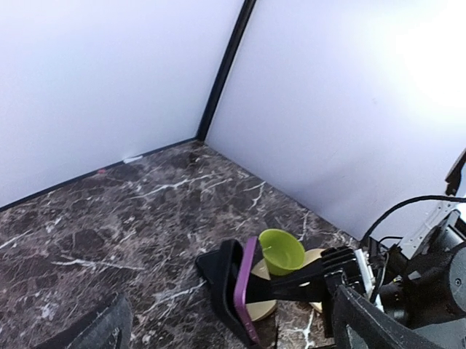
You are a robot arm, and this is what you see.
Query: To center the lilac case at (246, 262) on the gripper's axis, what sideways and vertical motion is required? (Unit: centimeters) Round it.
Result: 1 to the right / 5 down
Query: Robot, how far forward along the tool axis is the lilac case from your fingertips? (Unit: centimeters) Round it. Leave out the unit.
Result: 8
